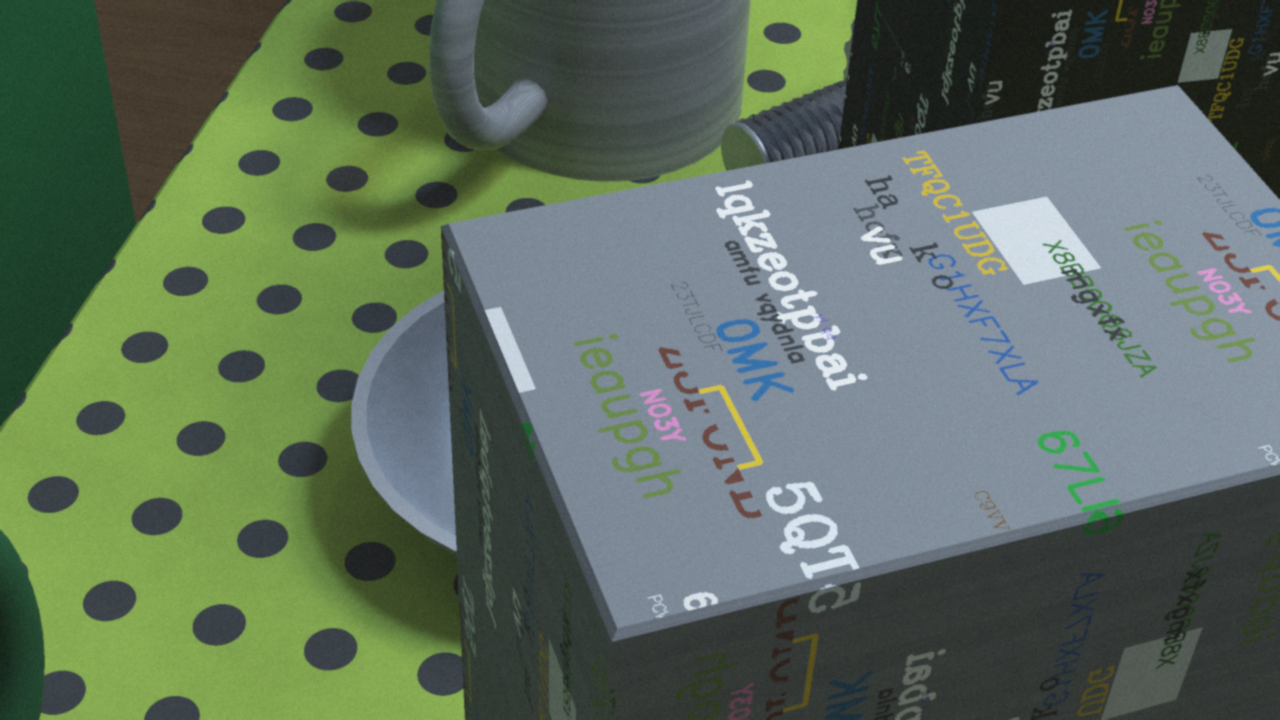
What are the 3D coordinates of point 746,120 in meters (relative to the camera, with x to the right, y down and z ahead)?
(0.025, -0.056, 0.458)

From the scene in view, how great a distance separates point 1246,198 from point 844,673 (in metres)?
0.081

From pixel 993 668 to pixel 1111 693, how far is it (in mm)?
20

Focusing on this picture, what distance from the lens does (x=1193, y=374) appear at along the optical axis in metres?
0.216

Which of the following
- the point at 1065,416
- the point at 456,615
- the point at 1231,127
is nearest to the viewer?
the point at 1065,416

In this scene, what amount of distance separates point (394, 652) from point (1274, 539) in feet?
0.684

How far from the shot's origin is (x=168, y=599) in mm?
392

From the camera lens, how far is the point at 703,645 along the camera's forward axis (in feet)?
0.635

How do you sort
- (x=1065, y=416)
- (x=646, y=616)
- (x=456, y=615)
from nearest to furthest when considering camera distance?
(x=646, y=616) < (x=1065, y=416) < (x=456, y=615)

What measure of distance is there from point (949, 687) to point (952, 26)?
155 millimetres

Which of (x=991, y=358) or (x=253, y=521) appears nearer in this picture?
(x=991, y=358)

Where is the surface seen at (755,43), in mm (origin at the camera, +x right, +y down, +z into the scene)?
(31, -86, 536)

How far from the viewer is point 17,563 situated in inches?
12.06

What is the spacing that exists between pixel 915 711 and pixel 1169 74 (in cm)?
15.8

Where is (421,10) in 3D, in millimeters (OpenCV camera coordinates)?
(-60, -96, 542)

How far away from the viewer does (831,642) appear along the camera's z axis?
20.0 centimetres

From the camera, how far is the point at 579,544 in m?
0.196

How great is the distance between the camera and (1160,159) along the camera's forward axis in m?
0.244

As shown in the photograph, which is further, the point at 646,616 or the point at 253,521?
the point at 253,521

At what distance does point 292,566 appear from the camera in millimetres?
399

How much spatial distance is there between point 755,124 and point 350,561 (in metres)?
0.139

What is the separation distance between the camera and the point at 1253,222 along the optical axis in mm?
235

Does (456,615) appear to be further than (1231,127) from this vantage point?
Yes
